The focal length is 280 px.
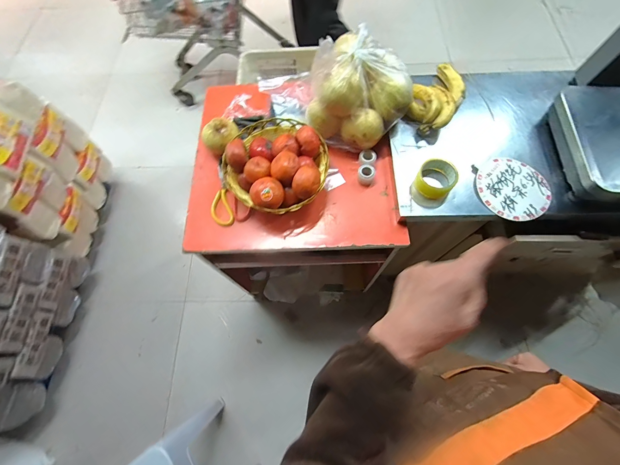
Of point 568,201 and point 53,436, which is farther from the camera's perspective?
point 53,436

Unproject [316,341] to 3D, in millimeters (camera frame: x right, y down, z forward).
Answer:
(31, 544, 1399)

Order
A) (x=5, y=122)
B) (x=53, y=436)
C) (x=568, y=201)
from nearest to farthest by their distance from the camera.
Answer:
(x=568, y=201) → (x=5, y=122) → (x=53, y=436)

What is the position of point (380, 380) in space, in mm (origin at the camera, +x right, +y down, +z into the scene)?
(72, 150, 285)

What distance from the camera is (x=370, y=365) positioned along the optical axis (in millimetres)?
287

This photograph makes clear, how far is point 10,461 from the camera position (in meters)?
1.148

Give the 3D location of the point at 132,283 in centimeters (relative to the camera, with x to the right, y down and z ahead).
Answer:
(-94.2, 26.8, 149.0)

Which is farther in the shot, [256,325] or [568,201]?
[256,325]

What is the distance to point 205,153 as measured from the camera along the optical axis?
79.5 cm

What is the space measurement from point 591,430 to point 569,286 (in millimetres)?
1730

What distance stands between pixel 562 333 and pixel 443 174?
131.3cm

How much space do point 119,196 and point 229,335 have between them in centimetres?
107.5

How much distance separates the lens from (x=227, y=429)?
1227mm

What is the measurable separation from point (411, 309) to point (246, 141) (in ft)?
2.008

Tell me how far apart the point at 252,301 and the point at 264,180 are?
0.956 metres

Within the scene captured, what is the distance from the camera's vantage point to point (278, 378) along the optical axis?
136.0 cm

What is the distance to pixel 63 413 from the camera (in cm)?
129.3

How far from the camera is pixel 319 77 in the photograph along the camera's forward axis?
26.70 inches

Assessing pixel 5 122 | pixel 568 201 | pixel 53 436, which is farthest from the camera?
pixel 53 436

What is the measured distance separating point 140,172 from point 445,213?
175.4cm

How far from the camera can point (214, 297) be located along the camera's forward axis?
145.8cm

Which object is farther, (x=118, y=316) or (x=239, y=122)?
(x=118, y=316)

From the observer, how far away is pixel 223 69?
211.3 centimetres
